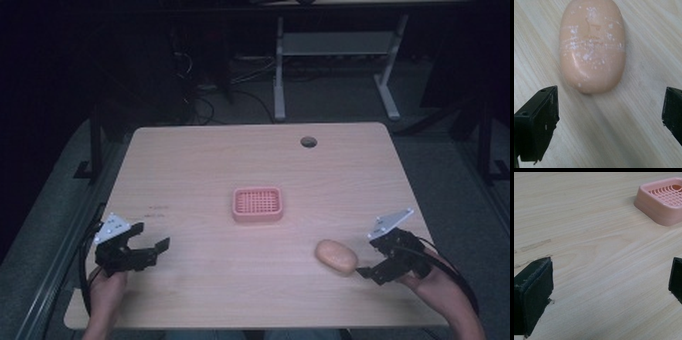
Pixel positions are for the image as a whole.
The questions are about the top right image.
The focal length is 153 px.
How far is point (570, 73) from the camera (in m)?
0.121
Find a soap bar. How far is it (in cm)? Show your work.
Pixel: (592, 45)
Endpoints: (559, 46), (625, 46)
Apparent size = 625 − 559 = 66 px
Physical size ≈ 5.4 cm
Depth = focal length × physical size / apparent size = 153 × 5.4 / 66 = 12.5 cm
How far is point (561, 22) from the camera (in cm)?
13.2
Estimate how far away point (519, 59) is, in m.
0.148
